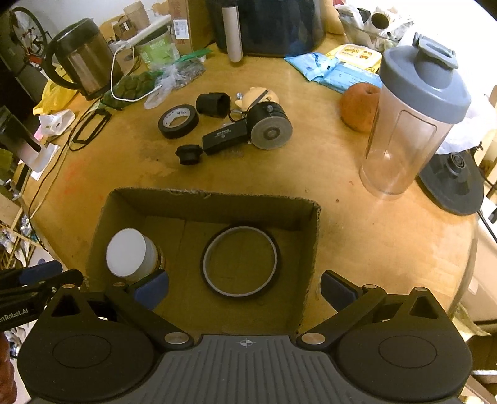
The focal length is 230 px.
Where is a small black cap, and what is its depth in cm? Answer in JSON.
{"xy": [189, 154], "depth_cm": 30.9}
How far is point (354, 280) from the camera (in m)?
0.230
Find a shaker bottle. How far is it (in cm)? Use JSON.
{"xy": [413, 115], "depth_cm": 14.0}
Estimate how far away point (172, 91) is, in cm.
44.1
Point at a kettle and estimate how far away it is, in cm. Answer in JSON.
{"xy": [82, 59], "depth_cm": 42.9}
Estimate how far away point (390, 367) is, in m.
0.040
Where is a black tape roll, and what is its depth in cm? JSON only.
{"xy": [179, 120], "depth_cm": 38.9}
